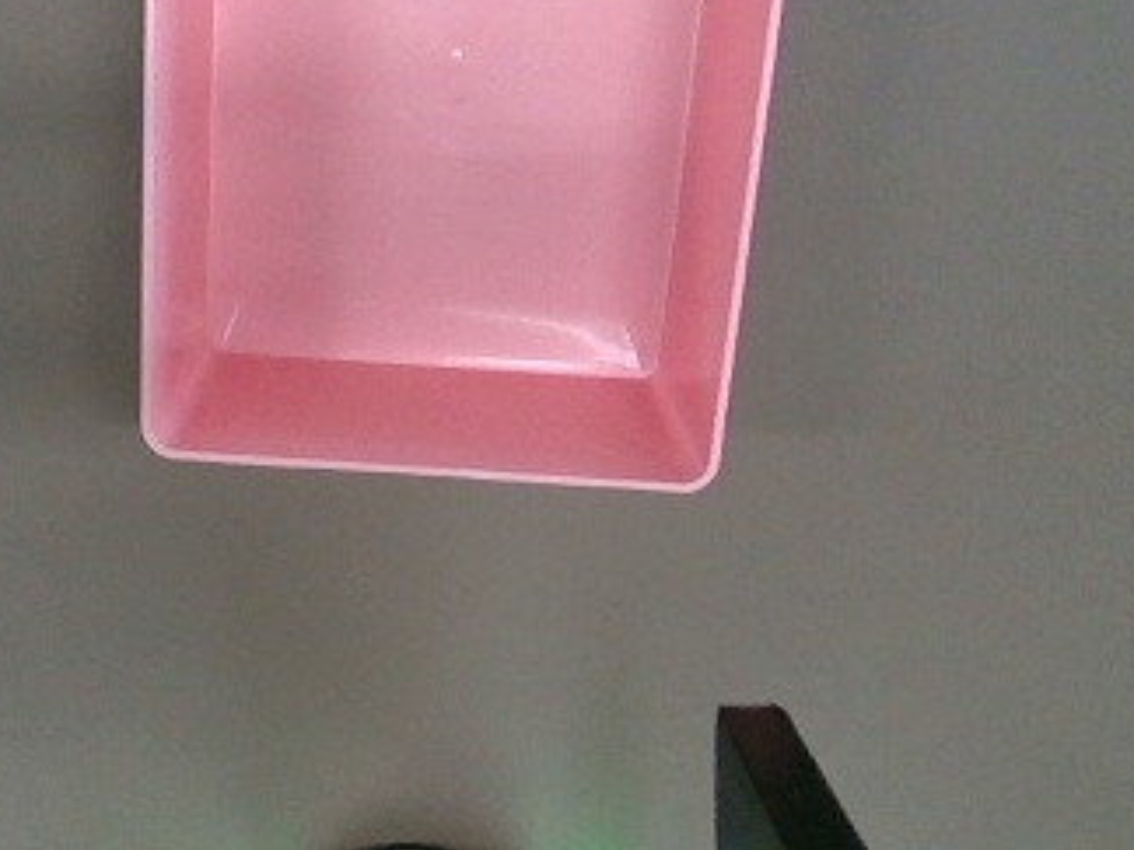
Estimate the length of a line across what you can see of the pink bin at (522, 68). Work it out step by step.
Actual span ≈ 24.2 cm
Opposite edges: (148, 44), (767, 84)
Span in the image = √((767 - 148)² + (84 - 44)²) = 620 px
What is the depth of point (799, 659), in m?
0.696
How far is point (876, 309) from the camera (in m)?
0.641
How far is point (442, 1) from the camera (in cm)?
60.6
